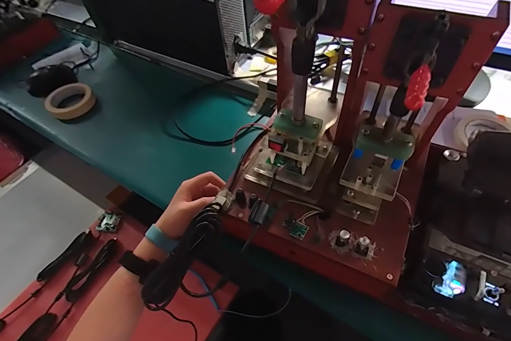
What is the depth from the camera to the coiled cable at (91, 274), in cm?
65.6
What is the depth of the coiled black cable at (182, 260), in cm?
35.6
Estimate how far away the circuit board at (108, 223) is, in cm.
73.2
